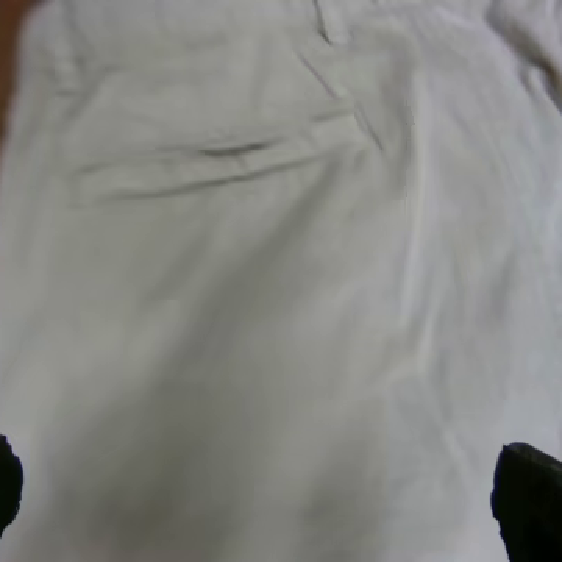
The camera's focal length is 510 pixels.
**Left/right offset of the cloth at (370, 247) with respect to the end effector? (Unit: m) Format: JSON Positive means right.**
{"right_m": 0.056}

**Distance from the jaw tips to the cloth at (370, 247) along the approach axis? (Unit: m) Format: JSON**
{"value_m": 0.160}

